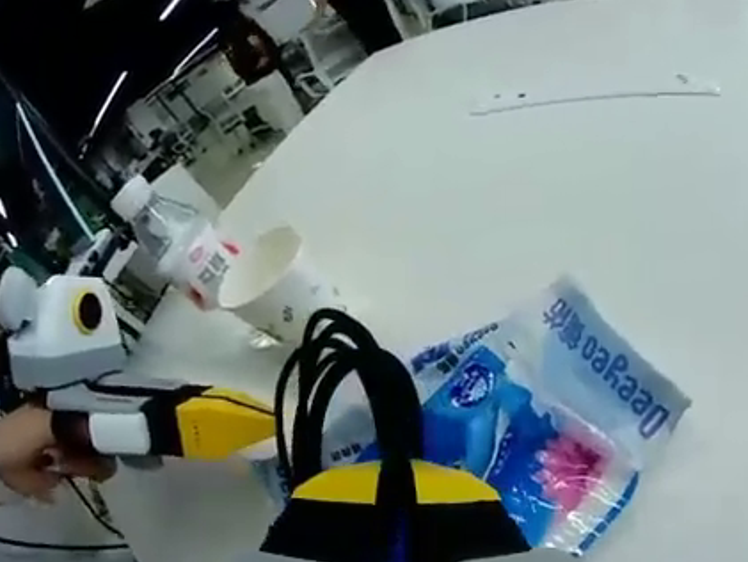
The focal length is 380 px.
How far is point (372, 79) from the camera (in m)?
0.72
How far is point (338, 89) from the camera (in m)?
0.80
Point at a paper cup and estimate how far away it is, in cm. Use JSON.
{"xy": [272, 287], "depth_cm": 21.1}
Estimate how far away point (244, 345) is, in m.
0.33
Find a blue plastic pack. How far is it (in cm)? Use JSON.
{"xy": [541, 402], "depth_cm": 13.7}
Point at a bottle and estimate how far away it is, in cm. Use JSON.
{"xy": [185, 248], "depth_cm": 24.0}
